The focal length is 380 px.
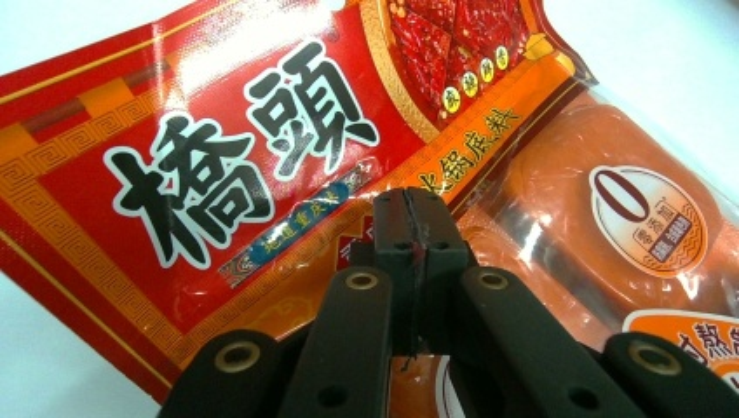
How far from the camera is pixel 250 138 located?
95 millimetres

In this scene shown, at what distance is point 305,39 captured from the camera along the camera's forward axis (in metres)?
0.100

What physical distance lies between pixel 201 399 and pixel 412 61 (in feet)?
0.342

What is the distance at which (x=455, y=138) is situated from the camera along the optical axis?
4.85 inches

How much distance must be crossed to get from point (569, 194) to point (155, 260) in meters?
0.117

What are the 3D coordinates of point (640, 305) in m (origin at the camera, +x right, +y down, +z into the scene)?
(0.074, 0.026, 0.103)

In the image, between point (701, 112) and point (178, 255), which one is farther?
point (701, 112)

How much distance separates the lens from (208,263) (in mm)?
91

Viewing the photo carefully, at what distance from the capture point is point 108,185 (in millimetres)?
83

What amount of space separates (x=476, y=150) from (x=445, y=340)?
0.066m

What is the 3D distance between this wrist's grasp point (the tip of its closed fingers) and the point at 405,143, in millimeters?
28

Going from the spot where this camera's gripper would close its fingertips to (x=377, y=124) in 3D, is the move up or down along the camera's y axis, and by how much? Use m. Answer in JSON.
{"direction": "up", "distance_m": 0.033}

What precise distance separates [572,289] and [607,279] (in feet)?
0.036

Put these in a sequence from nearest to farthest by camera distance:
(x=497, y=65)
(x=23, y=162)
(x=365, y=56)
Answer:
(x=23, y=162)
(x=365, y=56)
(x=497, y=65)

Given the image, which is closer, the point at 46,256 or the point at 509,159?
the point at 46,256

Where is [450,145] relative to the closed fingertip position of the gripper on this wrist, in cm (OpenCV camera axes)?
(1.6, -2.8, 0.8)

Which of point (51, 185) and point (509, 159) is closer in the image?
point (51, 185)

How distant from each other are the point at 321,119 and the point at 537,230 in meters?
0.070

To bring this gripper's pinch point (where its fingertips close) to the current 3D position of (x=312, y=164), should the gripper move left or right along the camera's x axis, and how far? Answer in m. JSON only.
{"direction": "left", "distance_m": 0.025}

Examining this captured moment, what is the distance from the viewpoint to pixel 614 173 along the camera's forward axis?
0.124 m

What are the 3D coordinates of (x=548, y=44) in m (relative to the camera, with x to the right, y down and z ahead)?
(0.073, -0.068, 0.154)

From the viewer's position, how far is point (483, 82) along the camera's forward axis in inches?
5.32

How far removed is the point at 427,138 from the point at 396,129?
11mm

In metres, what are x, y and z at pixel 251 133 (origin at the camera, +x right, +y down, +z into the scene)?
(-0.030, -0.019, 0.095)

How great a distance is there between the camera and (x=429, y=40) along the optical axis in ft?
0.397

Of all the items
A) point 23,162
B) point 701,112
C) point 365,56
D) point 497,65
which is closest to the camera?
point 23,162

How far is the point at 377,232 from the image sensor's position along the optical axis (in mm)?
84
